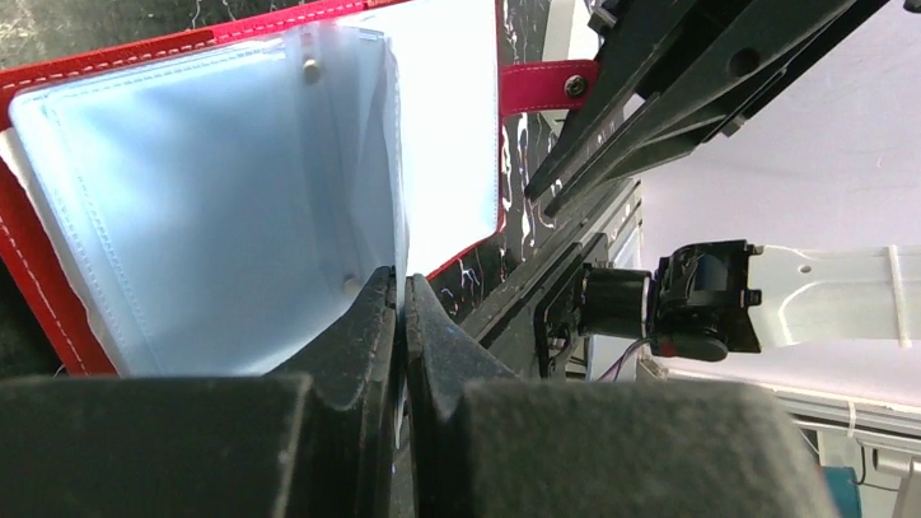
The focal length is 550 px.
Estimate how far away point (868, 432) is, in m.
0.649
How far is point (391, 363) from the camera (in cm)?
9.7
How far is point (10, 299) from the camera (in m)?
0.131
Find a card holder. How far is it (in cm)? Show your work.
Pixel: (214, 155)
Endpoints: (59, 252), (397, 171)
Span in the image = √((397 - 59)² + (252 - 171)²) = 348 px
Physical span ≈ 7.8 cm
Distance = focal length · physical span / span in the image = 550 · 7.8 / 348 = 12.3 cm
